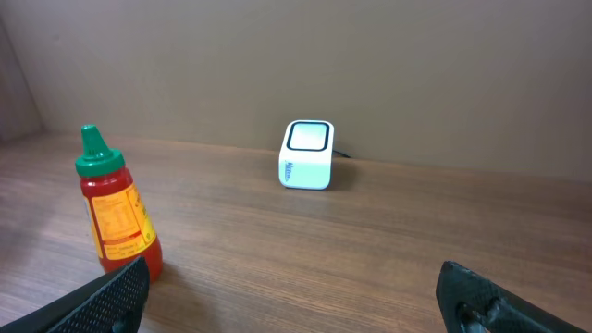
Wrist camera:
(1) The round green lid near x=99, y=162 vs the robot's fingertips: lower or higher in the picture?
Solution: higher
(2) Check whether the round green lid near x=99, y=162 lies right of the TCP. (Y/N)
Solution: N
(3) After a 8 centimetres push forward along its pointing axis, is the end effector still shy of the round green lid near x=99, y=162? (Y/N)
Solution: Y
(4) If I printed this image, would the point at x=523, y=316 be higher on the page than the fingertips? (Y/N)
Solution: N
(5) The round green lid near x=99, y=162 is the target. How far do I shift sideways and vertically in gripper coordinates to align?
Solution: left 18.1 centimetres / down 4.1 centimetres
